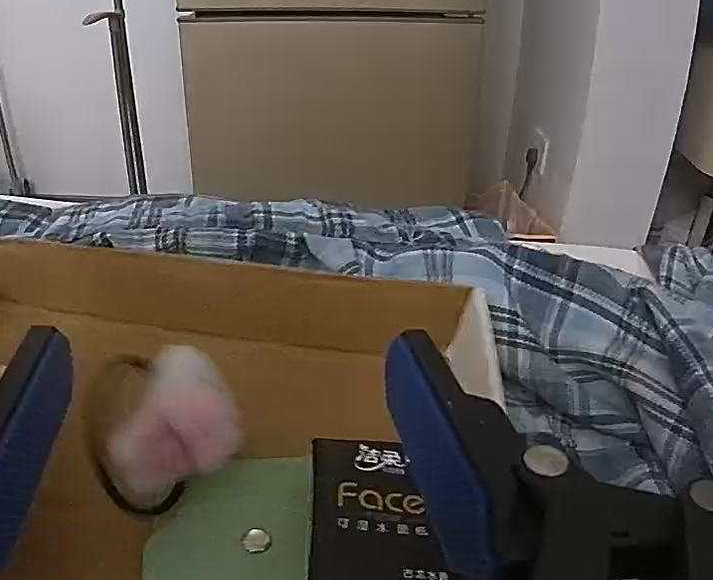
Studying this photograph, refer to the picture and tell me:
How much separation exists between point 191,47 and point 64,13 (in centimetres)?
68.8

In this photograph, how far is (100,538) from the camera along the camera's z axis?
18.9 centimetres

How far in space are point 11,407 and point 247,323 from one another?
0.597 ft

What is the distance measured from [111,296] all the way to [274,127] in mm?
844

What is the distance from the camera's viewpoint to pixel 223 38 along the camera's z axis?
37.46 inches

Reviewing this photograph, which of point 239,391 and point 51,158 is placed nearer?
point 239,391

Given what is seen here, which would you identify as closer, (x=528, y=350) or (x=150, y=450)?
(x=150, y=450)

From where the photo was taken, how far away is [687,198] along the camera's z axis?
5.603 feet

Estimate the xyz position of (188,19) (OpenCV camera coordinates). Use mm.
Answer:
(-274, -454, 928)

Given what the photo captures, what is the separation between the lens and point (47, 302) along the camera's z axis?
0.271 meters

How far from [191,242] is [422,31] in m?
0.800

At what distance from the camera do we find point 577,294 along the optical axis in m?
0.278

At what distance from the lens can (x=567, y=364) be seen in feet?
0.853

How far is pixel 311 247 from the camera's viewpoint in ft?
1.003

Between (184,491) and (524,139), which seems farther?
(524,139)

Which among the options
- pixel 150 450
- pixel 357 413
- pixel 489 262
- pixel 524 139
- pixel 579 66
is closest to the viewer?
pixel 150 450

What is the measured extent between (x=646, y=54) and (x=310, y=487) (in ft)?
3.874

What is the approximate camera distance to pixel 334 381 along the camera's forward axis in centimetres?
26.1

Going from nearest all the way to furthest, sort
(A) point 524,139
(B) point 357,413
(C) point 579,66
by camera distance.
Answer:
(B) point 357,413
(C) point 579,66
(A) point 524,139

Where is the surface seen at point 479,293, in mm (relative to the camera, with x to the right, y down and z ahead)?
(52, 3, 256)

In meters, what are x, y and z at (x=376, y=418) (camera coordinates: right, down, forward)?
(0.009, 0.053, 0.248)

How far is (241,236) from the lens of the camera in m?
0.301

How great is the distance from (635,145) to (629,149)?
1.6 cm
